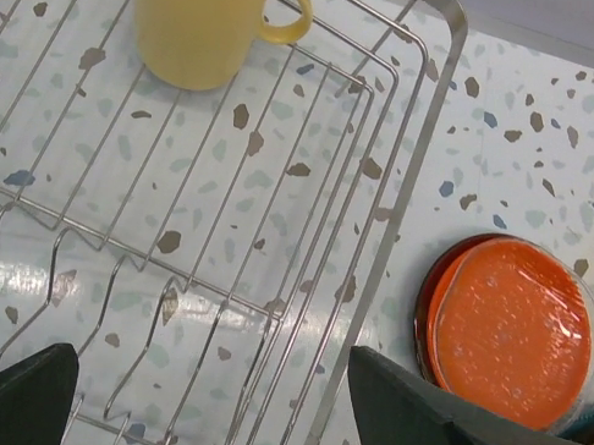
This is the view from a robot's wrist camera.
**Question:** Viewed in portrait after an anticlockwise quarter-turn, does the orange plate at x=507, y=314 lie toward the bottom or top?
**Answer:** top

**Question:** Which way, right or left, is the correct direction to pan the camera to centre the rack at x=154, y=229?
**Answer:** left

